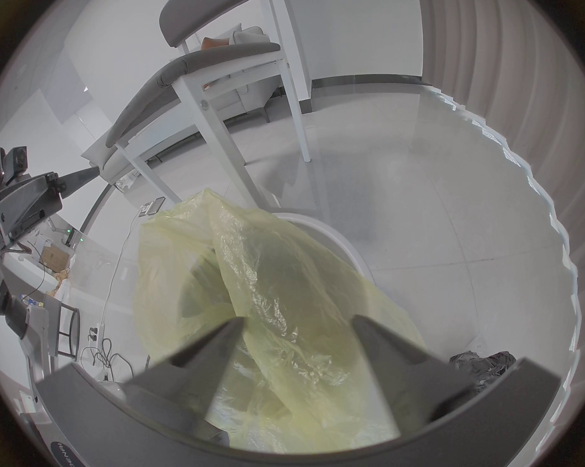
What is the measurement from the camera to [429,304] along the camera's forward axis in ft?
0.917

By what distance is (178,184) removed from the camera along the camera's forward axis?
89.8 cm

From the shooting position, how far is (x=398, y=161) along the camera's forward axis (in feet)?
1.710

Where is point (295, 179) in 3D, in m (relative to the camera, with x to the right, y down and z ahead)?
(0.013, -0.203, 0.599)

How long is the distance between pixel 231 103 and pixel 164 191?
0.830m

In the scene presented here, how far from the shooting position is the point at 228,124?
4.156 ft

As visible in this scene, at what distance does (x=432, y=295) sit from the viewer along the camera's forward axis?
287mm

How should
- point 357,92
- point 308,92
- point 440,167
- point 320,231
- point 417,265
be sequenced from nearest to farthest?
point 320,231
point 417,265
point 440,167
point 308,92
point 357,92

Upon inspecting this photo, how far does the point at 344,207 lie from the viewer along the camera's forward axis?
0.476 meters

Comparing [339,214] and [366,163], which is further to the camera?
[366,163]

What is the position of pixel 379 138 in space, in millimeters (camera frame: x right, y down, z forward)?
(389, -429, 621)

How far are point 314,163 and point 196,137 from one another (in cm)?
145.8

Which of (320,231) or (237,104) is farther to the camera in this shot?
(237,104)

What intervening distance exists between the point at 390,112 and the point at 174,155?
1.824 metres

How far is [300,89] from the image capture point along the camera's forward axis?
32.00 inches

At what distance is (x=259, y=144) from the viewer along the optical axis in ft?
2.764

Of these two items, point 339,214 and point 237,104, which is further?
point 237,104

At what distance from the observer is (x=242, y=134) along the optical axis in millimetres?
1014

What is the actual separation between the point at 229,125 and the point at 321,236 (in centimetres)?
156.8

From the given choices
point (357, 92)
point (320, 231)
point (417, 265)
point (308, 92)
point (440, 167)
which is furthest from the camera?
point (357, 92)

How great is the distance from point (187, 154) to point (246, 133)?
59.7 cm

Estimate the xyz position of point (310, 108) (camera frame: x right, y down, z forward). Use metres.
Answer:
(0.114, -0.820, 0.909)

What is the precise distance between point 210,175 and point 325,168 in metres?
0.620
